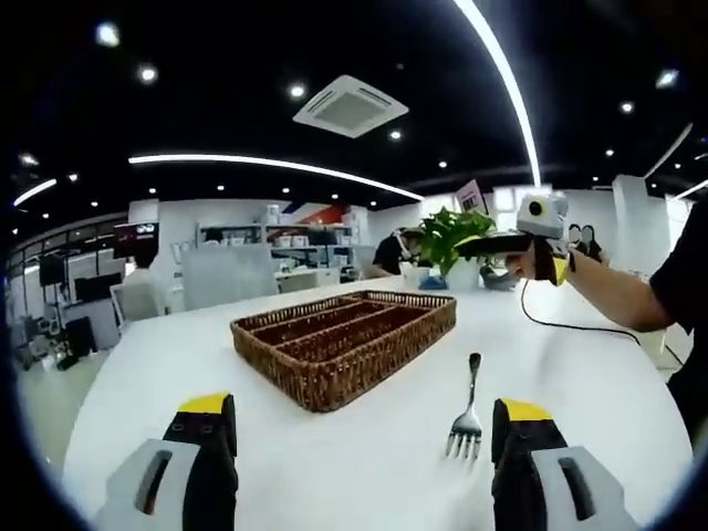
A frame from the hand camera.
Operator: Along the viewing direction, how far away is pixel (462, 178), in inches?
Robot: 156.8 inches.
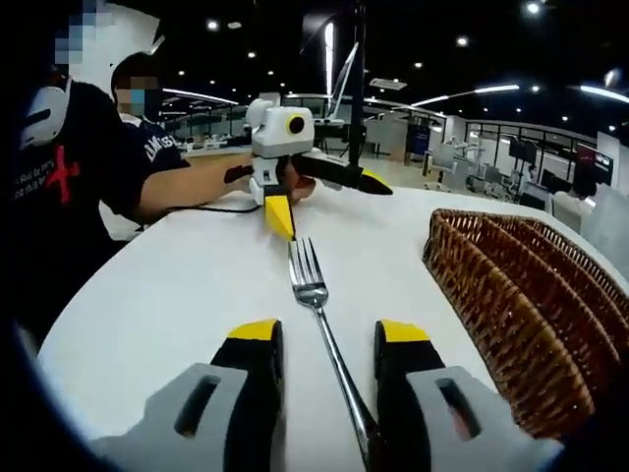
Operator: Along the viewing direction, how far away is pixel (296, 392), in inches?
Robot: 3.4 inches.
